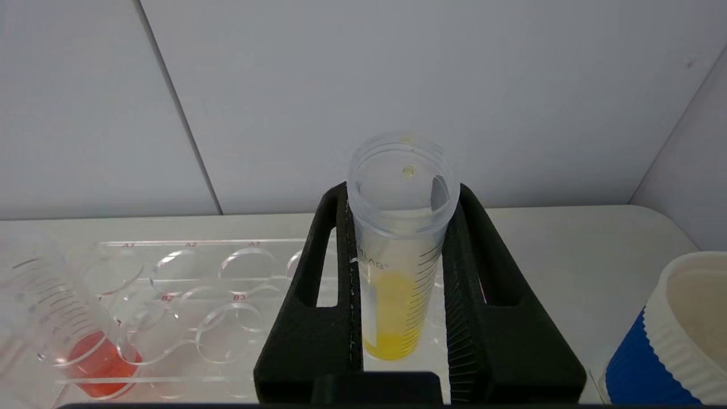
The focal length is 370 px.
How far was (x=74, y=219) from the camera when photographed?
339mm

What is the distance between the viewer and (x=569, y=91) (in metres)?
0.280

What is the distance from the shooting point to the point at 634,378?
7.09 inches

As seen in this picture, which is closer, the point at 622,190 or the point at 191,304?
the point at 191,304

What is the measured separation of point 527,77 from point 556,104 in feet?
0.123

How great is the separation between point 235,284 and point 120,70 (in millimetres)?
171

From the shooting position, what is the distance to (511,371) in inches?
2.72

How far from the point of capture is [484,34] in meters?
0.250

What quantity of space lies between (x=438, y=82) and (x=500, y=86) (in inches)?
1.87

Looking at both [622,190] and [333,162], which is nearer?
[333,162]

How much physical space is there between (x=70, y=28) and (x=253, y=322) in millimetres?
225

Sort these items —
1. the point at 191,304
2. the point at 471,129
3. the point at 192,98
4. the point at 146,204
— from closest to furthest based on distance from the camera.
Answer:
1. the point at 191,304
2. the point at 192,98
3. the point at 471,129
4. the point at 146,204

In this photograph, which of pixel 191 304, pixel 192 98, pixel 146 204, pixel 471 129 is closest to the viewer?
pixel 191 304

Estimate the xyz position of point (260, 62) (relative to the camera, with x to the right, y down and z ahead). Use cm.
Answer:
(-7.3, -10.2, 25.7)

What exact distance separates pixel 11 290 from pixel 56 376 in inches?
2.29

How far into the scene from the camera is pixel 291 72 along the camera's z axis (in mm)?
262

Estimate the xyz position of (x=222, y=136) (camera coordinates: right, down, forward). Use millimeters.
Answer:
(-115, -58, 295)

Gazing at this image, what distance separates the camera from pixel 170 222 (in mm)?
333

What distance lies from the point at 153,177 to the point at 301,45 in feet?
0.587

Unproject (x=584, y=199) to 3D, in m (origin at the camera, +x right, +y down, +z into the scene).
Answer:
(0.210, -0.009, 0.354)

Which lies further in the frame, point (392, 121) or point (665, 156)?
point (665, 156)

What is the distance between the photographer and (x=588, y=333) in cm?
24.4

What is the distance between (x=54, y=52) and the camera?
247 millimetres
